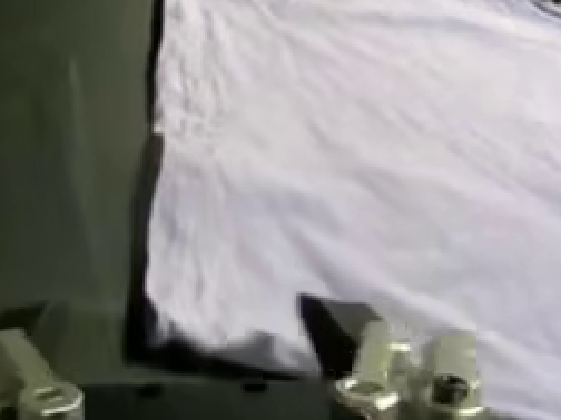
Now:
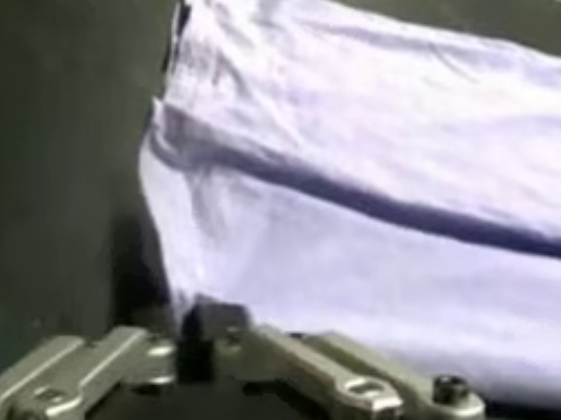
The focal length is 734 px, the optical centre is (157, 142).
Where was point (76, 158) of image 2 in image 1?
out of view
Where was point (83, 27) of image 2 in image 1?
out of view
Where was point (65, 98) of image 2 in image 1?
out of view
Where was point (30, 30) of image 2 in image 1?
out of view
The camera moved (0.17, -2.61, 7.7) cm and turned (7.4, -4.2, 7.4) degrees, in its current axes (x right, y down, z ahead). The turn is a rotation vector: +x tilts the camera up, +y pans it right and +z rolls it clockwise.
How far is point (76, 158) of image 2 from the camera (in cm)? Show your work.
In image 1: out of view, so can't triangulate
Depth by eye ≈ 29.7 cm
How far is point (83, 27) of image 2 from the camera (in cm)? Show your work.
In image 1: out of view, so can't triangulate
Depth by eye ≈ 39.6 cm
